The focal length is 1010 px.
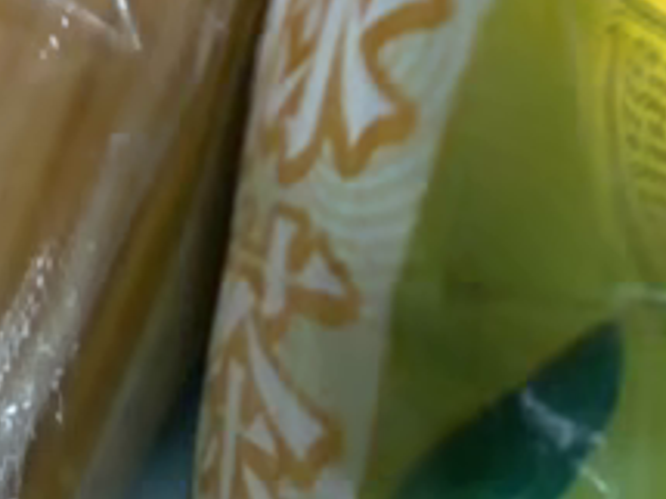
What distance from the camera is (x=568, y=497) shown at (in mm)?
59

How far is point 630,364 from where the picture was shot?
6.1cm

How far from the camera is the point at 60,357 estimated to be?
7.8 cm

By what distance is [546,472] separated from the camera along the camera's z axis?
0.193ft

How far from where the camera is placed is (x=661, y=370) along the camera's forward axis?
0.203ft

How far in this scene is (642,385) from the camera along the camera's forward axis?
6.1cm

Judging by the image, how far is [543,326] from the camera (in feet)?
0.196

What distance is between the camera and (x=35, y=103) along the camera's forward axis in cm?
7.3
